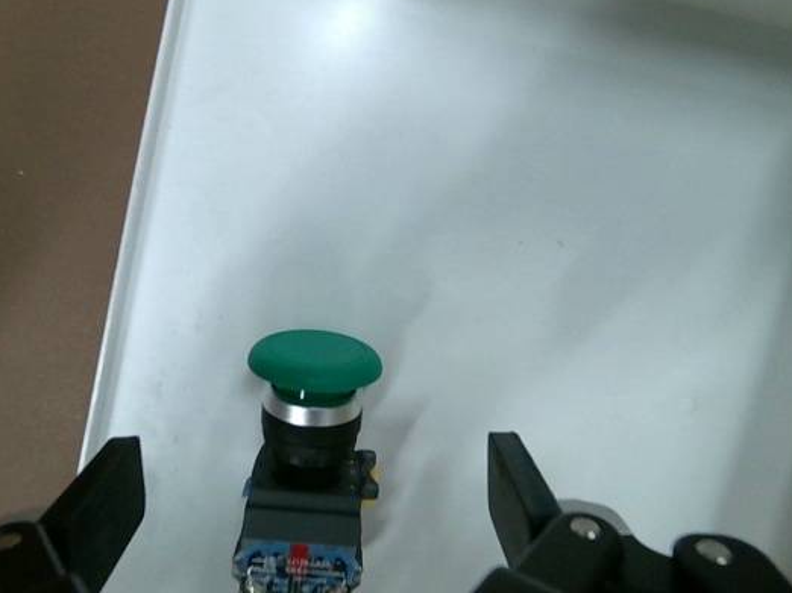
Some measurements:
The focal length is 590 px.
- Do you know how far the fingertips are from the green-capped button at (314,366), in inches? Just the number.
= 1
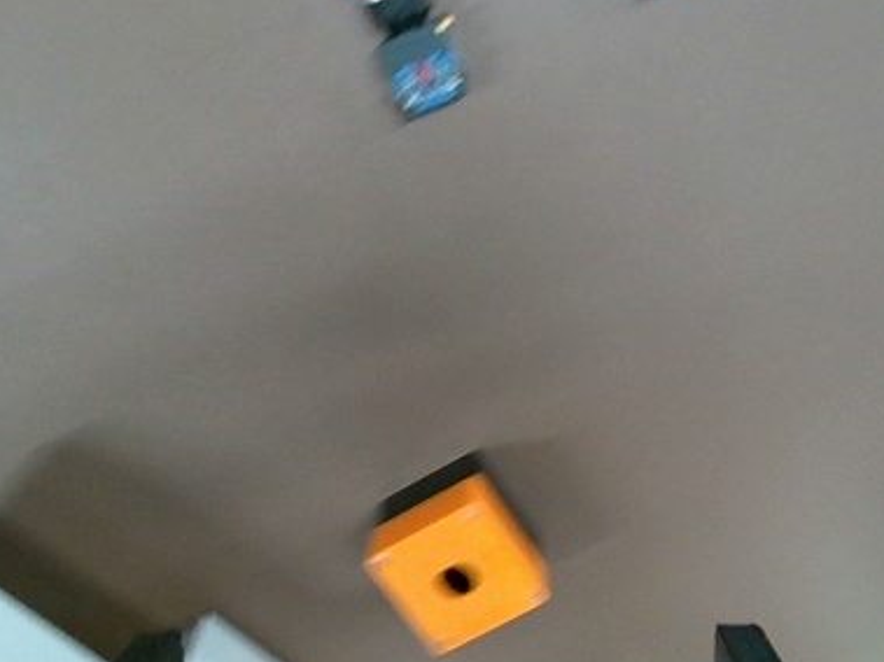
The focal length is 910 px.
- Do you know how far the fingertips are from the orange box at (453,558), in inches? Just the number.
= 14
